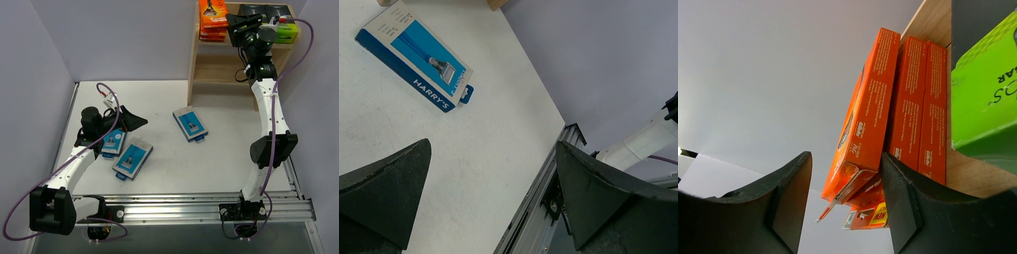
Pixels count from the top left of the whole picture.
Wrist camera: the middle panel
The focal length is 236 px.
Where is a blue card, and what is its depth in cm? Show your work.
Position in the image: (414, 54)
Opposite edges: (375, 17), (462, 102)
Size in pixels = √((462 − 375)² + (102 − 17)²) = 122 px
Actual size ≈ 20.1 cm
Depth = focal length × actual size ÷ size in pixels = 236 × 20.1 ÷ 122 = 38.9 cm
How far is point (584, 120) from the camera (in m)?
0.883
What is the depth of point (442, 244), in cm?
35.4
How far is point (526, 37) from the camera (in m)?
0.859
